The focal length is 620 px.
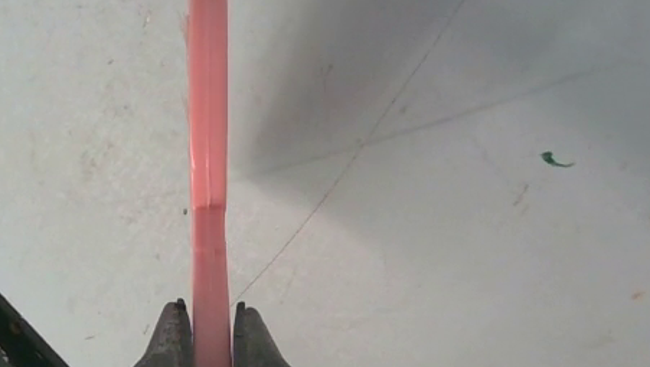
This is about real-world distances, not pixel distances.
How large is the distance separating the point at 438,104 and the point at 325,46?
58 millimetres

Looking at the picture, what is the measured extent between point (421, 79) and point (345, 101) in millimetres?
34

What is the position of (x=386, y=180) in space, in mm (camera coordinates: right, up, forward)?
(27, 1, 290)

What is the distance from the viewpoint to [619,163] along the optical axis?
26.7 cm

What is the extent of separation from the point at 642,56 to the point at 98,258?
0.885 ft

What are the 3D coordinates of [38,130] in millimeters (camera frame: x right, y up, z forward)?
(-164, 31, 339)

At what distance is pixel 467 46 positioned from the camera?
280mm

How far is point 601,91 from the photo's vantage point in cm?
26.8

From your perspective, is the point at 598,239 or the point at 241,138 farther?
the point at 241,138

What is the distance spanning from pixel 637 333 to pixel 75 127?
286 millimetres

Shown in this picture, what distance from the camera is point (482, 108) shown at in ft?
0.916

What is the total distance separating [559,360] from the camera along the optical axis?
0.900 feet

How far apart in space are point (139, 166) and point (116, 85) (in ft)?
0.147

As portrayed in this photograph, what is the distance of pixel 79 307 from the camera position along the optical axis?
1.106 ft

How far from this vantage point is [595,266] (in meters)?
0.270

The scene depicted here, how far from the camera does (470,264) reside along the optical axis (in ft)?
0.926

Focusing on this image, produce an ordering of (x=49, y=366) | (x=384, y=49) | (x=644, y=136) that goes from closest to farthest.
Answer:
(x=644, y=136)
(x=384, y=49)
(x=49, y=366)

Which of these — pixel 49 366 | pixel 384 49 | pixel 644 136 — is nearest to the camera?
pixel 644 136

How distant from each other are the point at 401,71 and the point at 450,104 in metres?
0.026

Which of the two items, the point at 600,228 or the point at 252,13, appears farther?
the point at 252,13

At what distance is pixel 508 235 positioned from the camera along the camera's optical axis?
0.278m

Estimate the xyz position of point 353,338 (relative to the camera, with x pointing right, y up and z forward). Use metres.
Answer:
(0.013, -0.074, 0.297)
